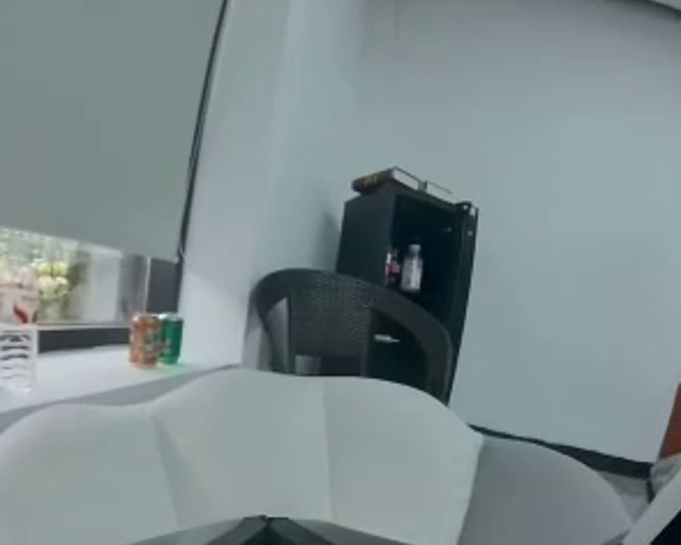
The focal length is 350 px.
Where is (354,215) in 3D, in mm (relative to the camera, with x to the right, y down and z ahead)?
(64, -252, 1581)

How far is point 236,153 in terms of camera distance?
3.307 feet

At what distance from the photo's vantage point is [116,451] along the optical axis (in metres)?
0.279

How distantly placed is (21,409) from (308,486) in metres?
0.393

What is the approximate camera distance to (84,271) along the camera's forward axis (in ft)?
2.628

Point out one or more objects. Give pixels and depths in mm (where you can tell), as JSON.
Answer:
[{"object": "water bottle", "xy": [10, 329]}, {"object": "black chair", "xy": [352, 338], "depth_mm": 1091}]

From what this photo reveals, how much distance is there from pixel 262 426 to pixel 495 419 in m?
1.760

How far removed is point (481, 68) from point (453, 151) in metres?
0.593

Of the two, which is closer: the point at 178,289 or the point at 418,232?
the point at 178,289

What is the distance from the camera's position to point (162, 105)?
2.886 ft

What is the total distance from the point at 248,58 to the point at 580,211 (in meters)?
1.787

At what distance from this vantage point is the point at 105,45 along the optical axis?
66.2 cm

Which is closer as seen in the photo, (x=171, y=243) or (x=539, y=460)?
(x=539, y=460)

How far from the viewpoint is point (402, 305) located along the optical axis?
1112 mm

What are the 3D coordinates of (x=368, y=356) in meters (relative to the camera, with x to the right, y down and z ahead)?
(0.095, 0.271, 1.118)

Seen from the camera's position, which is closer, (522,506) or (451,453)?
(522,506)

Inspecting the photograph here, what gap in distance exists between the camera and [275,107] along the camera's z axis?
3.290 ft

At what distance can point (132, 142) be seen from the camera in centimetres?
78.6
